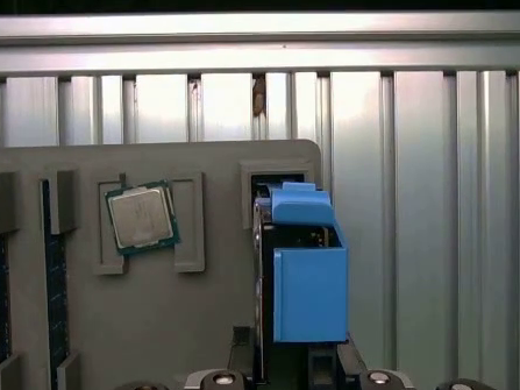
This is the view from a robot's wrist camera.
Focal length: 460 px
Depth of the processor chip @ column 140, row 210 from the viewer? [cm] Roughly 26.2 cm.
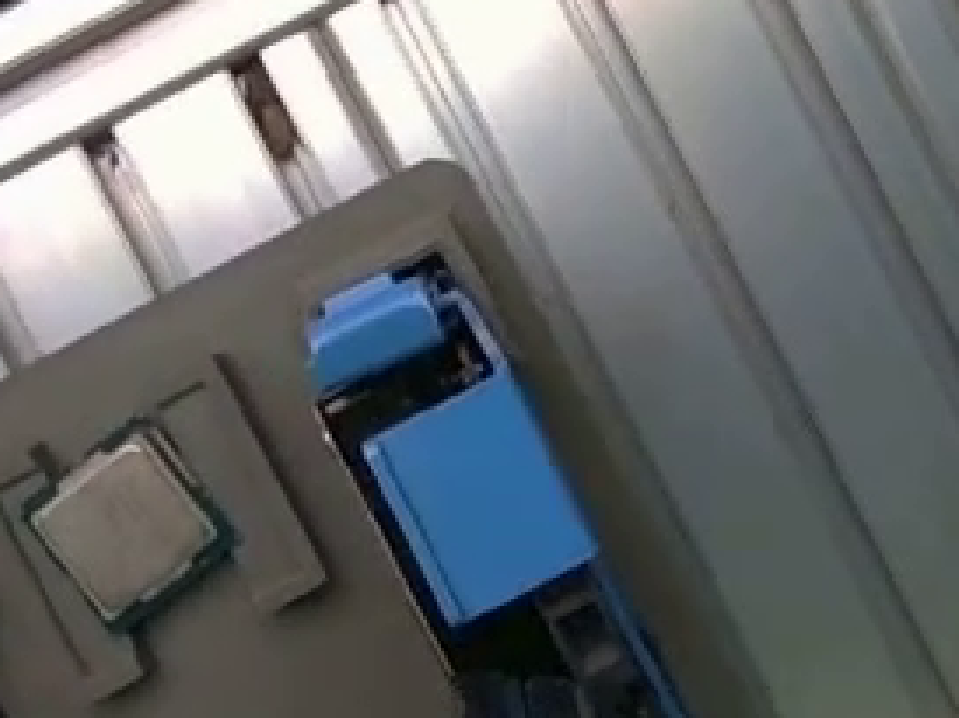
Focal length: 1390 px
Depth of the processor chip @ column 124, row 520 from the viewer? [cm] Roughly 31.1 cm.
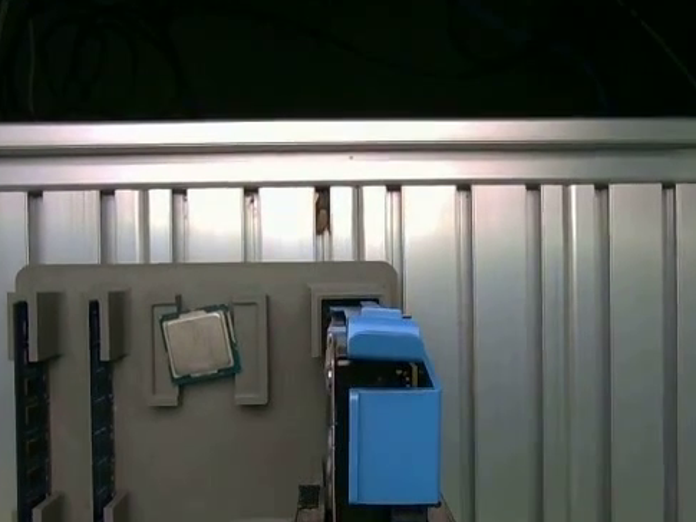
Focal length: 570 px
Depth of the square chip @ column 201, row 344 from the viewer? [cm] Roughly 29.4 cm.
